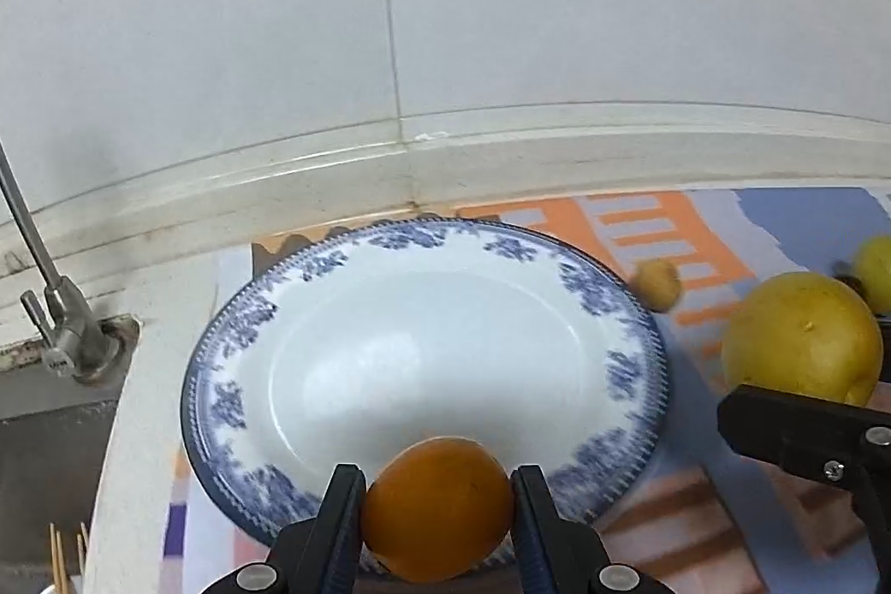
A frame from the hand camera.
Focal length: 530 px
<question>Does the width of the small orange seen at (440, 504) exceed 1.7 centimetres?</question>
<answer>yes</answer>
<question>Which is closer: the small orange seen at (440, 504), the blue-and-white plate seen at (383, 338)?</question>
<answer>the small orange</answer>
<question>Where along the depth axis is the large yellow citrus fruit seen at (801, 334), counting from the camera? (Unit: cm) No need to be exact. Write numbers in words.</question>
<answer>eleven centimetres</answer>
